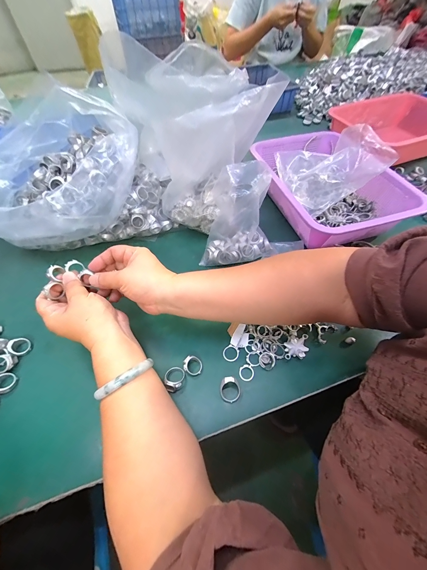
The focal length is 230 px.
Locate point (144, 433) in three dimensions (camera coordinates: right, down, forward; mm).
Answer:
(-65, 140, 220)

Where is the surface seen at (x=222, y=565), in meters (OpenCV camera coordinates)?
(0.007, 0.198, 0.165)

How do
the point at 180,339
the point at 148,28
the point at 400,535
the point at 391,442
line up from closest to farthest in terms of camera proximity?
the point at 400,535
the point at 391,442
the point at 180,339
the point at 148,28

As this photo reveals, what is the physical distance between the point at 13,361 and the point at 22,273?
7.18 inches

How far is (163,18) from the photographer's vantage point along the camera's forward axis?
1.786 m

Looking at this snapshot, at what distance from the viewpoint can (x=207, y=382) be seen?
0.307 meters

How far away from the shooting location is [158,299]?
0.895 ft

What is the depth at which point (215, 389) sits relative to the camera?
0.303m

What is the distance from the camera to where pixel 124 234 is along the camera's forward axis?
1.431 ft

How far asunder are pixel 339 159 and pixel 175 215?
30.8 centimetres

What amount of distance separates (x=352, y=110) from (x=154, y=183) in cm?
65.4

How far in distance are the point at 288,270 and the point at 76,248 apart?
1.264ft

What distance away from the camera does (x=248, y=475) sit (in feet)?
2.593

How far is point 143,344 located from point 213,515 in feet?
0.679

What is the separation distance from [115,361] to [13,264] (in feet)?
1.135

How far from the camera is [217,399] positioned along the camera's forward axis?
11.71 inches

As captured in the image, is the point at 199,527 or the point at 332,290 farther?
the point at 332,290

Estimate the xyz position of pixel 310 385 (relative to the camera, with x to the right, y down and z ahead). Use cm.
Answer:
(12.5, 13.0, 30.2)

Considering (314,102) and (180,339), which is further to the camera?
(314,102)

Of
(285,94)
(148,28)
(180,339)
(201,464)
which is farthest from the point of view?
(148,28)

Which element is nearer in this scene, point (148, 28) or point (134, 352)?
point (134, 352)

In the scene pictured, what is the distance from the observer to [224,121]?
0.283 meters

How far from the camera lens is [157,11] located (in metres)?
1.747
